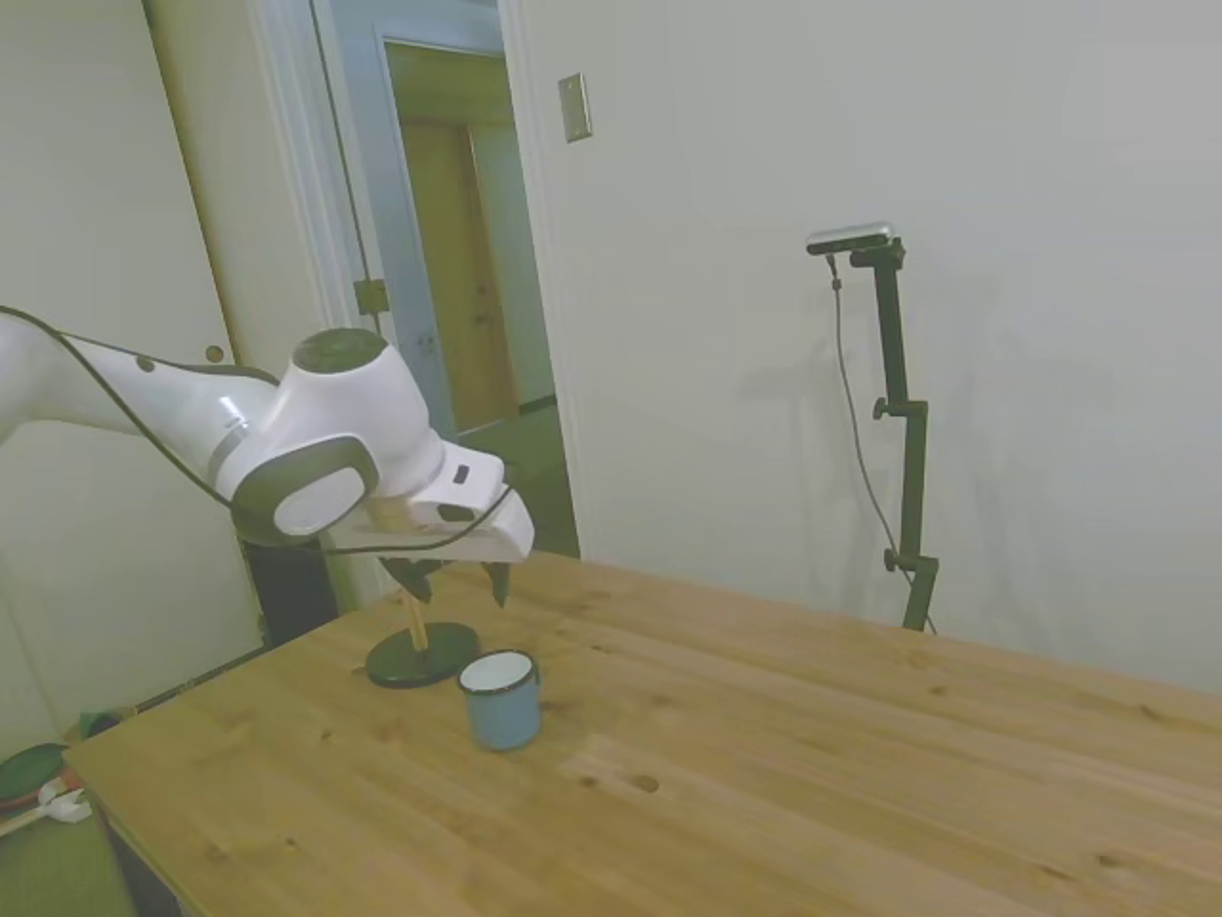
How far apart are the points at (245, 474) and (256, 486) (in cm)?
1.2
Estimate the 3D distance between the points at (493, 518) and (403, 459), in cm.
9.8
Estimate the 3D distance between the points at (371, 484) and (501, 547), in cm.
15.7
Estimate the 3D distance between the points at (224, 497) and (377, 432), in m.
0.118
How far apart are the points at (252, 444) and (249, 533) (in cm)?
6.8
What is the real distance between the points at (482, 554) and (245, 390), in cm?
25.4
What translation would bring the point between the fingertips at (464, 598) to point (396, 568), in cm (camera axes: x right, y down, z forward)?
-6.3, -4.0, -4.4
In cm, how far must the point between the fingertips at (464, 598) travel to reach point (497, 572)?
9.1
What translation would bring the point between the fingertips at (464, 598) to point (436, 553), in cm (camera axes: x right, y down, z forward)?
-1.1, -6.1, -8.9
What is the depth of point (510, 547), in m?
0.702
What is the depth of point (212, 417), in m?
0.586
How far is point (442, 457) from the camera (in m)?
0.657
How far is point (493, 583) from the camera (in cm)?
76.8
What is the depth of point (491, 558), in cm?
73.6
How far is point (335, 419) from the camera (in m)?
0.563
